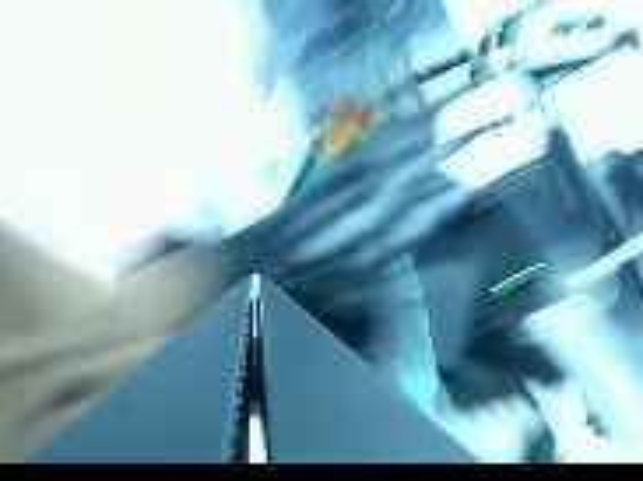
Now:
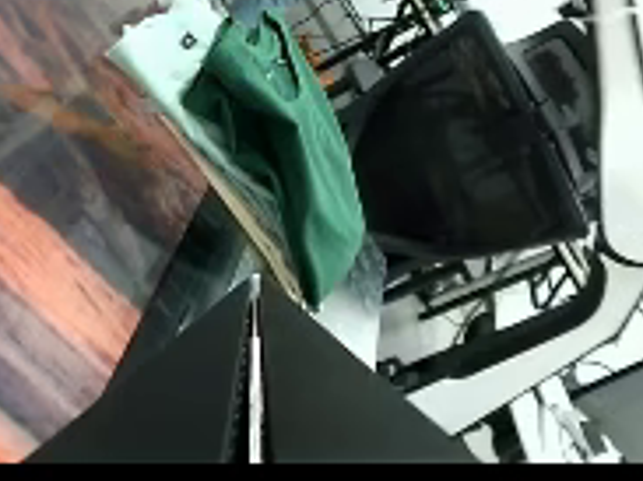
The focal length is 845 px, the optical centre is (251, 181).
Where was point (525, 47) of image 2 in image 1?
[606, 167]
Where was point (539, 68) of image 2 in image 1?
[620, 189]
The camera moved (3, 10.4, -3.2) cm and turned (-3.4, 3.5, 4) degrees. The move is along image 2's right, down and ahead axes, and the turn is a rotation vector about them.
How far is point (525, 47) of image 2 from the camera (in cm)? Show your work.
Same point in image 1: (606, 167)
Lens distortion: small
Corrected for the turn = (606, 167) rotated by (3.4, -3.5, -4) degrees = (544, 95)
Disparity in y = 95 - 47 = 48 px
Pixels from centre = 95 - 181 = -86 px
Depth = (focal length * move down - pixels from centre * move ahead) / disparity = (845 * 10.4 - (-86) * (-3.2)) / 48 = (8788 - 275.2) / 48 = 8512.8 / 48 = 177.3 cm
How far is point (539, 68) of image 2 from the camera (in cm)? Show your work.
Same point in image 1: (620, 189)
Lens distortion: small
Corrected for the turn = (620, 189) rotated by (3.4, -3.5, -4) degrees = (559, 116)
Disparity in y = 116 - 68 = 48 px
Pixels from centre = 116 - 181 = -65 px
Depth = (focal length * move down - pixels from centre * move ahead) / disparity = (845 * 10.4 - (-65) * (-3.2)) / 48 = (8788 - 208) / 48 = 8580 / 48 = 178.8 cm
